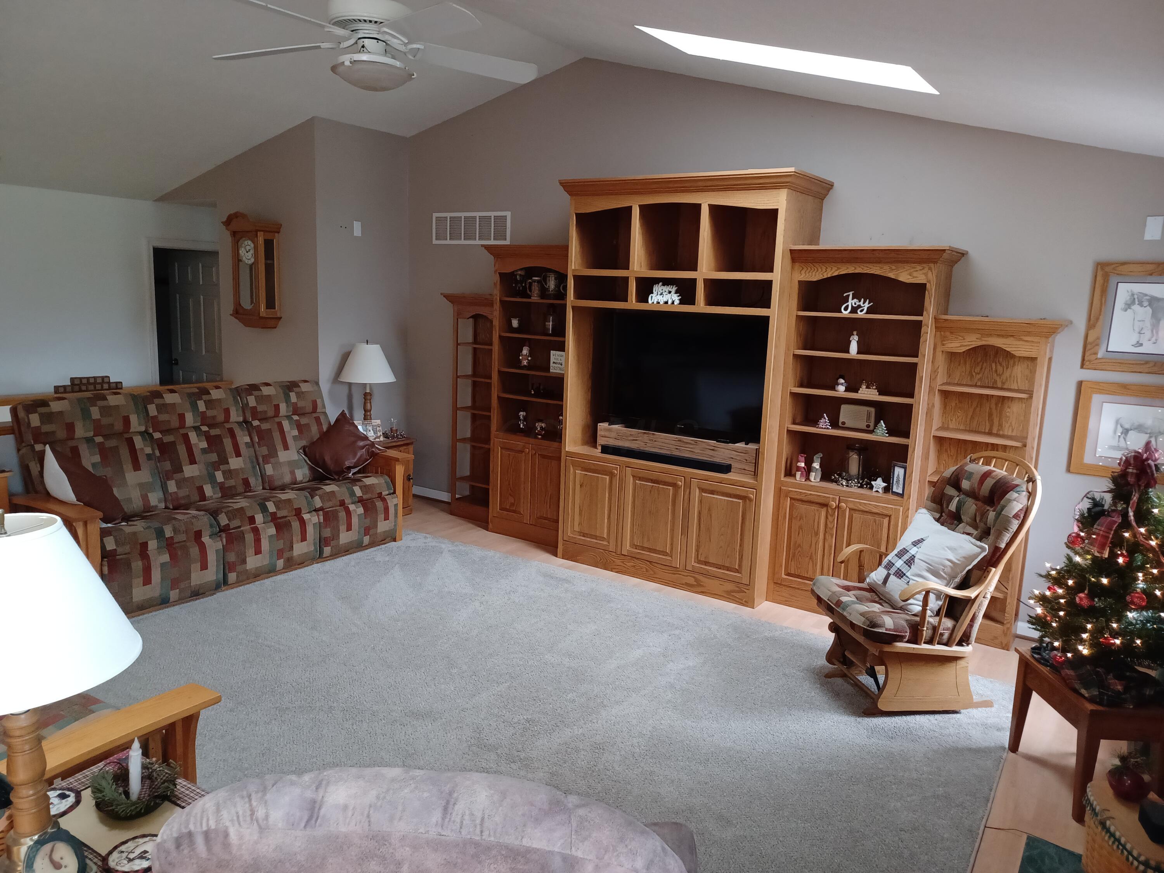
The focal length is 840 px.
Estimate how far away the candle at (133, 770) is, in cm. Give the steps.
Edges: (135, 738), (134, 801)
Actual size ~ 14.1 cm
Size in the image = sqrt((135 - 134)**2 + (801 - 738)**2) = 63 px
Distance = focal length * actual size / size in the image = 840 * 14.1 / 63 = 188.0 cm
